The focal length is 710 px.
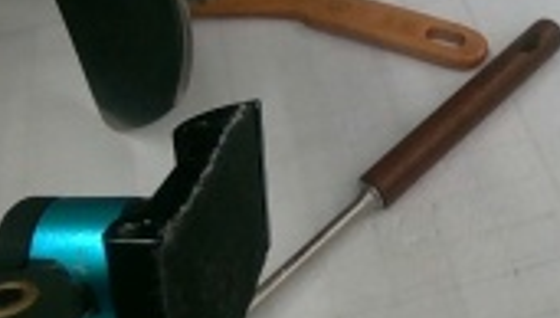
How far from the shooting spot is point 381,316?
0.27 m

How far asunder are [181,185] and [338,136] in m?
0.24

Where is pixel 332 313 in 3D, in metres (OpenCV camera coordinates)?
(0.021, 0.058, 0.270)

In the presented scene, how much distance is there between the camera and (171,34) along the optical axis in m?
0.28

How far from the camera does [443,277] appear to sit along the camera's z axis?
270 millimetres

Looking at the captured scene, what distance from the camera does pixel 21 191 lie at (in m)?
0.33

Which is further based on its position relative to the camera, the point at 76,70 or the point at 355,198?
the point at 76,70

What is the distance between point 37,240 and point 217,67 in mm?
279

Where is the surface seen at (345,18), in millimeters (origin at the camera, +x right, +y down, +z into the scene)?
(33, -70, 350)

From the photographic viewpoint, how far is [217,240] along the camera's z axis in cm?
8.6

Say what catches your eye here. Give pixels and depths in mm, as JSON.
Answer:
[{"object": "orange wooden spatula", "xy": [335, 18], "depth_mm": 351}]

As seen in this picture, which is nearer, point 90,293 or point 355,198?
point 90,293

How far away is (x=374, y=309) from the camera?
0.27 m

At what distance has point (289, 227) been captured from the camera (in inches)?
11.63

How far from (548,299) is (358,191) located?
88 millimetres

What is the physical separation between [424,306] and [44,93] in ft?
0.70

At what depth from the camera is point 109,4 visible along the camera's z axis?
279 millimetres
